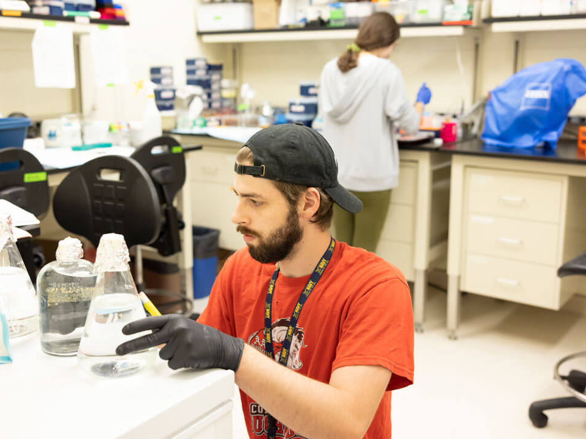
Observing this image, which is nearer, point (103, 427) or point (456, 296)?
point (103, 427)

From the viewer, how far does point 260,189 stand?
3.67 ft

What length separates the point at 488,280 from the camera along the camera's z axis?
306cm

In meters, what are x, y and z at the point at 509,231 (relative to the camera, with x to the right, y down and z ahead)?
(0.95, 0.05, 2.95)

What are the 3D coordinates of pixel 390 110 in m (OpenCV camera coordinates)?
(0.44, -0.50, 3.01)

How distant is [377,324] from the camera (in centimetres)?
105

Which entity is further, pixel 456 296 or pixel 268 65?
pixel 268 65

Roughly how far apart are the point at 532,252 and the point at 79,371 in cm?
240

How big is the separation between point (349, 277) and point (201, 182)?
2.96m

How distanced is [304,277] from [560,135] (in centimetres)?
222

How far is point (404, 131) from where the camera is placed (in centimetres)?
316

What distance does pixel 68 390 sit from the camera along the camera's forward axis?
0.86 m

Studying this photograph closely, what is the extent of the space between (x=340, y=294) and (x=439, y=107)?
2.97m

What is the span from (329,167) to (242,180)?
0.16 meters

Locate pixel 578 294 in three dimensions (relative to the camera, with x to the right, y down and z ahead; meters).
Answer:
(1.50, 0.40, 3.52)

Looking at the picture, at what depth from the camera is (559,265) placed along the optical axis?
2.86 meters

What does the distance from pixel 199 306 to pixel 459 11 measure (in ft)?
6.64

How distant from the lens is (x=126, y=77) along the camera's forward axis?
12.7 ft

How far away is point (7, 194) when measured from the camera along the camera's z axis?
2.32 metres

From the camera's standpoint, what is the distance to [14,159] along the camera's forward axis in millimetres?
2322

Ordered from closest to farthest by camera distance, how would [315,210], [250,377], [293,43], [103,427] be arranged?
[103,427], [250,377], [315,210], [293,43]

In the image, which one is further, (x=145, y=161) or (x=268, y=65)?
(x=268, y=65)

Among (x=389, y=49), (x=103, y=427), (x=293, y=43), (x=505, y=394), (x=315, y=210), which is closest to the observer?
(x=103, y=427)
